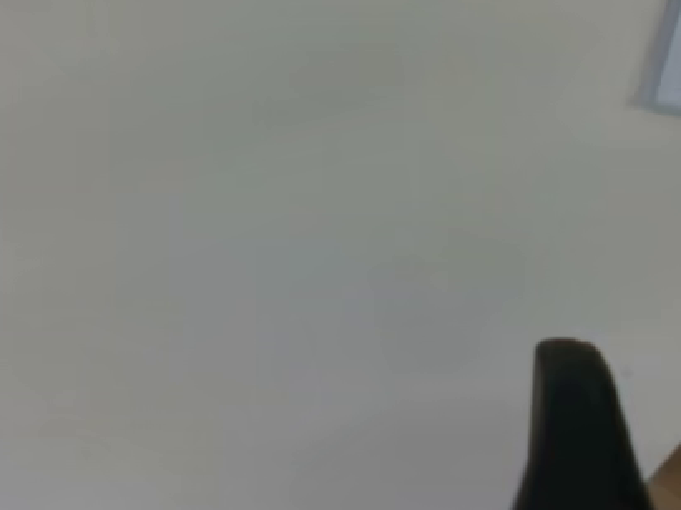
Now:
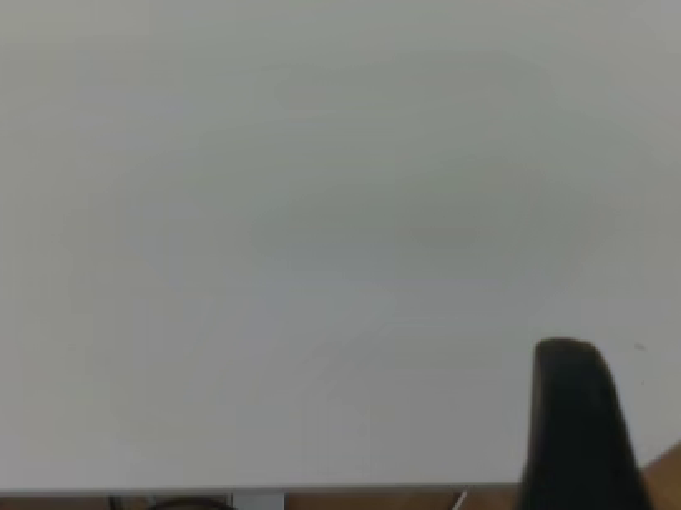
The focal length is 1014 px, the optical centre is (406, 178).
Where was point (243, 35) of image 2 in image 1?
[226, 166]
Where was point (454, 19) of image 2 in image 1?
[407, 106]
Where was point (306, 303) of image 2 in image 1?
[343, 401]
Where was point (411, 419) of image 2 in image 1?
[455, 482]
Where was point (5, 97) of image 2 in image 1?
[35, 274]
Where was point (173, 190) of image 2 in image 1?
[204, 326]
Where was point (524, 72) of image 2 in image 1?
[479, 143]
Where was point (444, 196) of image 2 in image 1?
[437, 277]
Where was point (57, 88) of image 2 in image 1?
[77, 256]
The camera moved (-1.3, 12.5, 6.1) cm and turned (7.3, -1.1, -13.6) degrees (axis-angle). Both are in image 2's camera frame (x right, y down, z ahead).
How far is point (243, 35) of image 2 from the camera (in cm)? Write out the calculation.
In image 1: (226, 166)
Lens distortion: small
Corrected for the turn = (226, 166) rotated by (-7.3, 1.1, 13.6) degrees = (238, 254)
Shift in y = 254 - 35 = 219 px
Pixels from centre = 254 - 178 = 76 px
Depth = (focal length · move down - pixels from centre · move ahead) / shift = (1014 · 12.5 - 76 · 6.1) / 219 = (12675 - 463.6) / 219 = 12211.4 / 219 = 55.8 cm
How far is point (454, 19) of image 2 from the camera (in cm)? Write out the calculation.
In image 1: (407, 106)
Lens distortion: small
Corrected for the turn = (407, 106) rotated by (-7.3, 1.1, 13.6) degrees = (428, 239)
Shift in y = 239 - 19 = 220 px
Pixels from centre = 239 - 178 = 61 px
Depth = (focal length · move down - pixels from centre · move ahead) / shift = (1014 · 12.5 - 61 · 6.1) / 220 = (12675 - 372.1) / 220 = 12302.9 / 220 = 55.9 cm
